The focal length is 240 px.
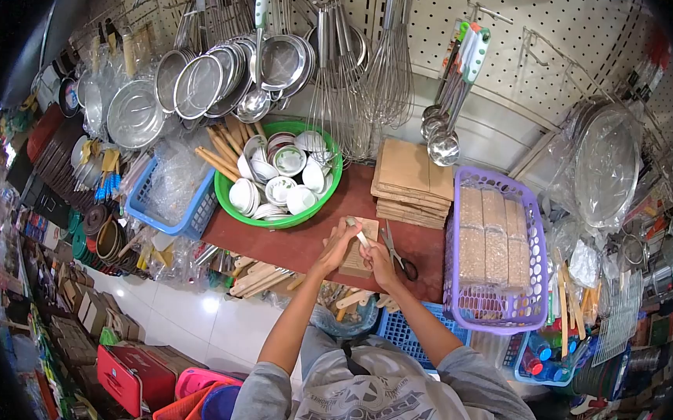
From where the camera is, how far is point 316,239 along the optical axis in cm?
63.8

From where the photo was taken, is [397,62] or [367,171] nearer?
[397,62]

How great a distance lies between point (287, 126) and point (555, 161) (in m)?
0.742

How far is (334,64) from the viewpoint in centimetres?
37.3

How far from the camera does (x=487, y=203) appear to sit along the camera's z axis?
60.5 cm

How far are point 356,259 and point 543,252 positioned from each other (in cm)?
54.2

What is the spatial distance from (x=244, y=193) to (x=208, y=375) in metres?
1.041

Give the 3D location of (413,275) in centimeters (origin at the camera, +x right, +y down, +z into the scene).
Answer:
(20.5, 17.5, 60.5)

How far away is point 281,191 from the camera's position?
0.644 m

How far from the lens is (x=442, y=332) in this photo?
0.397 meters

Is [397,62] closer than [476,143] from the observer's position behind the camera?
Yes

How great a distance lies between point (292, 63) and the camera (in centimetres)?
33.8

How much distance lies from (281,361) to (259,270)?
0.660 m

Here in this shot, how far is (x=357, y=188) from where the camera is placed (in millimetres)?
719

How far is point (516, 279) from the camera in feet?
1.612

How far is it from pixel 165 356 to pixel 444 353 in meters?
1.526

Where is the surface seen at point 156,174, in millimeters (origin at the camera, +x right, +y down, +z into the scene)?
(-582, -120, 606)

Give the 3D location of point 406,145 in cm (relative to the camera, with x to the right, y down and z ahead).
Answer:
(19.2, -18.2, 63.2)

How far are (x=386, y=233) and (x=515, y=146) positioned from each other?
48.6cm

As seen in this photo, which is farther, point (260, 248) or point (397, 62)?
point (260, 248)

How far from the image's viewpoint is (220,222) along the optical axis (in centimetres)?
67.6
